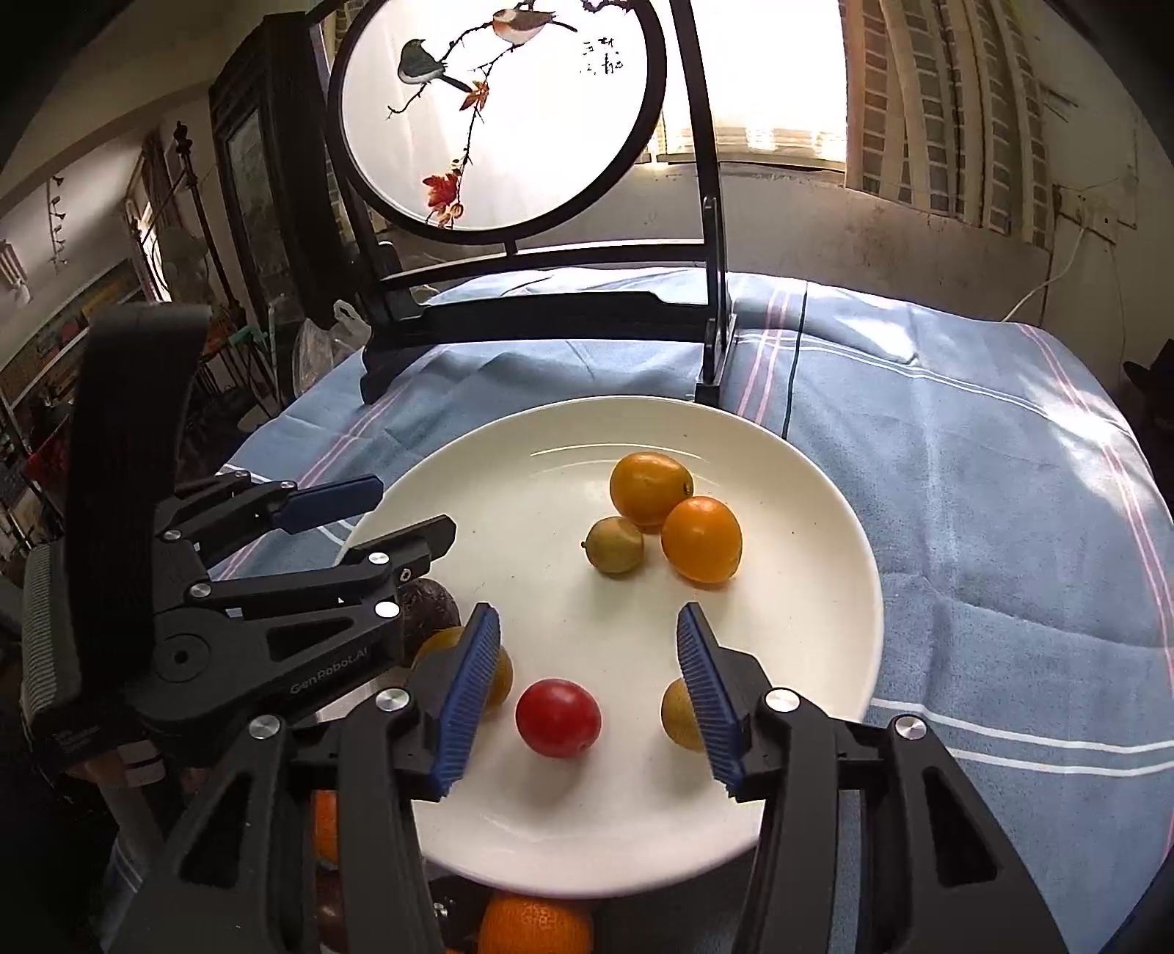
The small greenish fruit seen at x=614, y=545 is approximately 29 millimeters in width.
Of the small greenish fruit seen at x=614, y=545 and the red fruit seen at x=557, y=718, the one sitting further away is the small greenish fruit.
